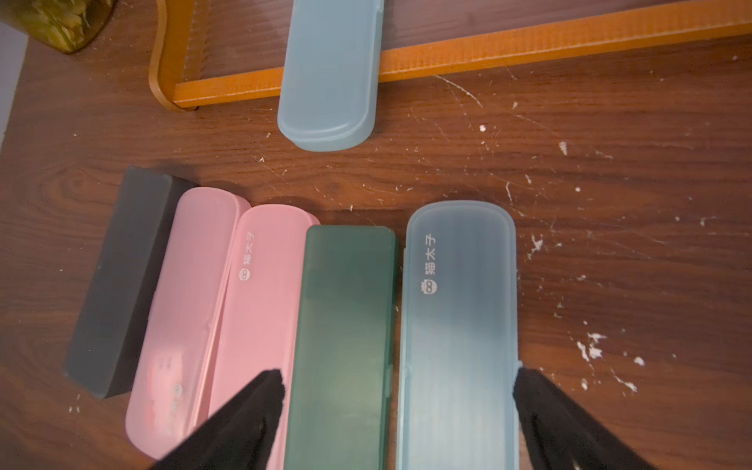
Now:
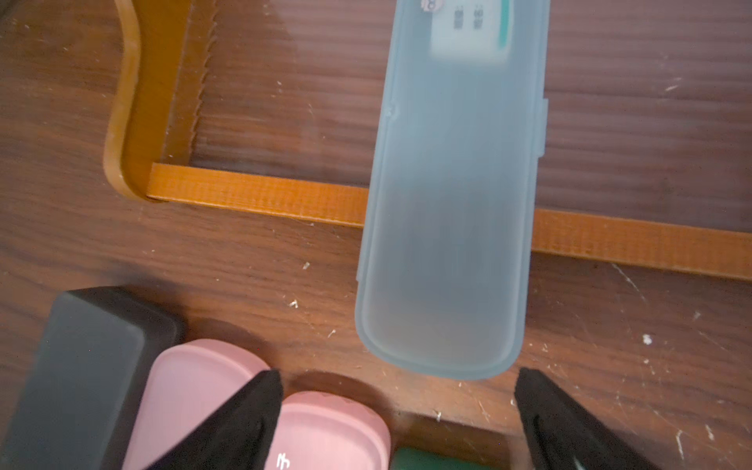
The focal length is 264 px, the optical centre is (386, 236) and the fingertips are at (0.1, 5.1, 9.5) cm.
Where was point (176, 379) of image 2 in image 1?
[193, 204]
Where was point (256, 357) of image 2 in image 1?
[239, 193]
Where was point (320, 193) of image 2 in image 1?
[266, 75]
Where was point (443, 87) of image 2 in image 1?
out of view
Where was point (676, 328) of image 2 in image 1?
[501, 116]
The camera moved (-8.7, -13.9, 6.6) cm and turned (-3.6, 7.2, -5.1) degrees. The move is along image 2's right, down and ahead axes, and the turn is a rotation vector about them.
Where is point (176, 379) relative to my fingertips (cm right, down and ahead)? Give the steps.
Same point in image 1: (193, 204)
Lens distortion: small
Corrected for the turn = (193, 204) rotated by (3.6, -7.2, 5.1) degrees = (139, 162)
Parallax in y = 162 - 379 = -217 px
Pixels from centre = 162 - 236 = -74 px
Depth = (focal length * move down - pixels from centre * move ahead) / parallax = (264 * (-13.9) - (-74) * 6.6) / (-217) = (-3669.6 - (-488.4)) / (-217) = -3181.2 / (-217) = 14.7 cm
Right of the camera: about -11.8 cm
Down from the camera: about 7.5 cm
From the fingertips = (right, down, depth) - fingertips = (-11.8, 7.5, 14.7) - (0.1, 5.1, 9.5) = (-11.9, 2.4, 5.2) cm
If I closed now, would that point be between the fingertips? no
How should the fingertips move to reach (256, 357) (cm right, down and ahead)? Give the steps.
Same point in image 1: (239, 193)
Lens distortion: small
Corrected for the turn = (239, 193) rotated by (3.6, -7.2, 5.1) degrees = (195, 156)
Parallax in y = 156 - 357 = -201 px
Pixels from centre = 156 - 236 = -80 px
Depth = (focal length * move down - pixels from centre * move ahead) / parallax = (264 * (-13.9) - (-80) * 6.6) / (-201) = (-3669.6 - (-528)) / (-201) = -3141.6 / (-201) = 15.6 cm
Right of the camera: about -7.7 cm
Down from the camera: about 6.7 cm
From the fingertips = (right, down, depth) - fingertips = (-7.7, 6.7, 15.6) - (0.1, 5.1, 9.5) = (-7.8, 1.6, 6.1) cm
If I closed now, would that point be between the fingertips? no
